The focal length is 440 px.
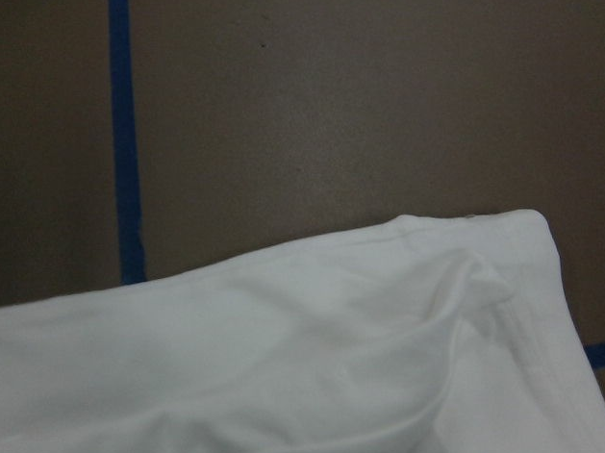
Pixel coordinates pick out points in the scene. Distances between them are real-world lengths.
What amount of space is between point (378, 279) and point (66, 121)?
6.37 inches

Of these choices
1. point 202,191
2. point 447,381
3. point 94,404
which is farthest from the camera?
point 202,191

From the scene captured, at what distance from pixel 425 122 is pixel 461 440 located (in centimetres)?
15.4

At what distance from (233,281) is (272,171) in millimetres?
58

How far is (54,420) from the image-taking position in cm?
15.6

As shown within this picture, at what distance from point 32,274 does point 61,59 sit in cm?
11.3

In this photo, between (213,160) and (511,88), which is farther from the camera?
(511,88)

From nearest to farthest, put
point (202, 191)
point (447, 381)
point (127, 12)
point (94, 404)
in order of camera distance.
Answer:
point (94, 404)
point (447, 381)
point (202, 191)
point (127, 12)

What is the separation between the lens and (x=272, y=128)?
0.733ft

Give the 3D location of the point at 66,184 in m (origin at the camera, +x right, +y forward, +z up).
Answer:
(-0.104, 0.196, 0.019)

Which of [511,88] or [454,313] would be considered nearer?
[454,313]

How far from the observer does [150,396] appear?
0.163 m

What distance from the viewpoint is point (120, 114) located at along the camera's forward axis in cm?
21.4

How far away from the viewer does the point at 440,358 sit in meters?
0.184

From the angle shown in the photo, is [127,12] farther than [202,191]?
Yes

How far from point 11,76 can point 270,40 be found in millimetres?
131

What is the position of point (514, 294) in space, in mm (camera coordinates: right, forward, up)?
(96, 201, -31)

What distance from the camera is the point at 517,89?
10.18 inches

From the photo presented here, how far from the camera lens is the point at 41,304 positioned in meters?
0.171

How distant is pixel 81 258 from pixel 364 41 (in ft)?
0.620

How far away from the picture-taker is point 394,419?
17.2cm

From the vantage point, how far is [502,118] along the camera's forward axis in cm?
24.8

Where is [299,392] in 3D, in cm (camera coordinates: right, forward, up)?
(-0.1, 17.1, -6.4)
